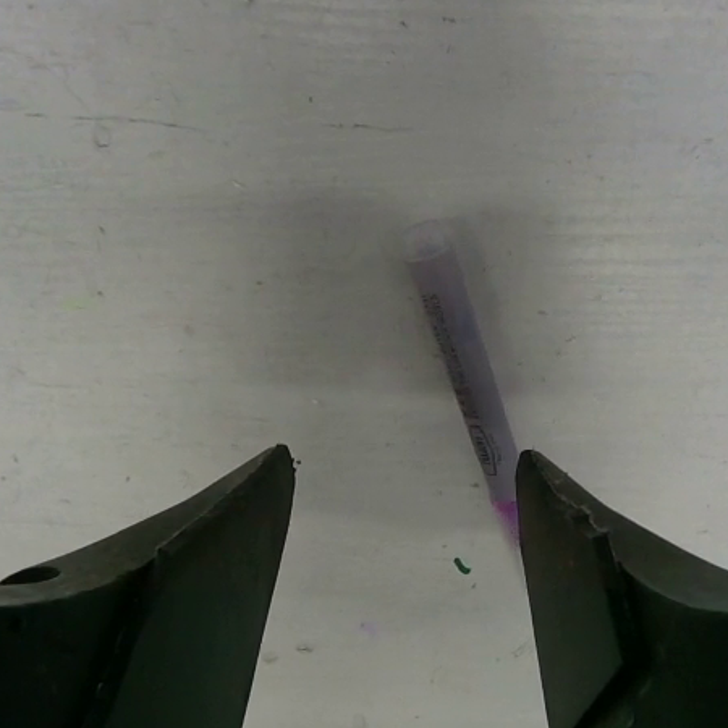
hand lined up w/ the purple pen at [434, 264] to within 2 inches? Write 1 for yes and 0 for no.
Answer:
1
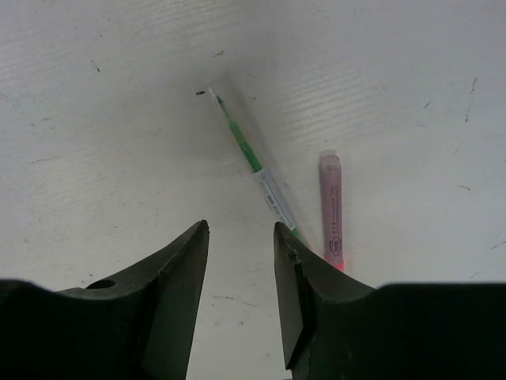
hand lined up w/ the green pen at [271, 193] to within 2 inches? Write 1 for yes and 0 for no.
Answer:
1
